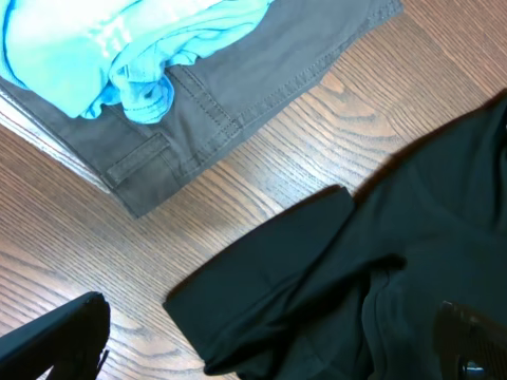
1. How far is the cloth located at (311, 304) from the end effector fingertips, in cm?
23.2 cm
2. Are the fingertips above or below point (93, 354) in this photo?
above
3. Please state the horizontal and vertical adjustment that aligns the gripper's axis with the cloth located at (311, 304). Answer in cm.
right: 3.4 cm / down: 15.9 cm
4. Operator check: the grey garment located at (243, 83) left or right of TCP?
left
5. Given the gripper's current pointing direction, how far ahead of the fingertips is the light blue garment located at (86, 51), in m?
0.145 m
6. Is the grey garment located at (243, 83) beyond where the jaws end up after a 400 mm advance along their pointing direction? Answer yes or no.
no
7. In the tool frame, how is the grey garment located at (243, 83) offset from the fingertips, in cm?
left: 2.1 cm / up: 3.5 cm / forward: 17.3 cm
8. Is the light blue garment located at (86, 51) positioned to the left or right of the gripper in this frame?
left
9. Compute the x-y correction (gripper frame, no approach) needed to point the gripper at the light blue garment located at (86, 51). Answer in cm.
left: 11.0 cm / up: 5.8 cm
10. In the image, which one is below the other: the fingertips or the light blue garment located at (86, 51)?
the fingertips
